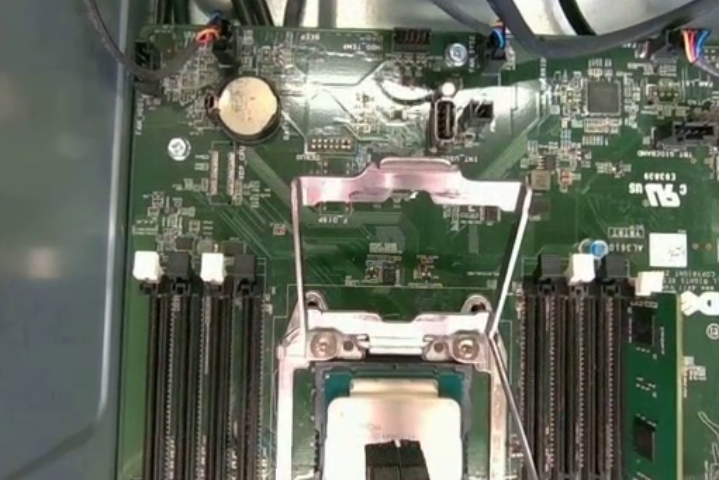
The range from the camera to the white sticker is 19.1 centimetres.
The width across the white sticker works out to 1.3 centimetres.
